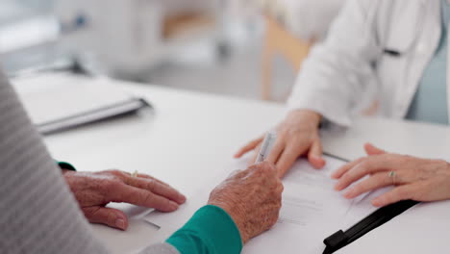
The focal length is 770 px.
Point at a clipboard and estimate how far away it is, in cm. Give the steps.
Position in the image: (94, 115)
Endpoints: (38, 130), (149, 103)
Size in pixels = √((149 - 38)² + (130 - 103)²) = 114 px
True size ≈ 23.0 cm
Distance = focal length · true size / size in pixels = 770 · 23.0 / 114 = 155.4 cm
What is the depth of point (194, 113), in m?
1.587
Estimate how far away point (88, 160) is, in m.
1.420
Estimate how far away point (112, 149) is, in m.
1.454
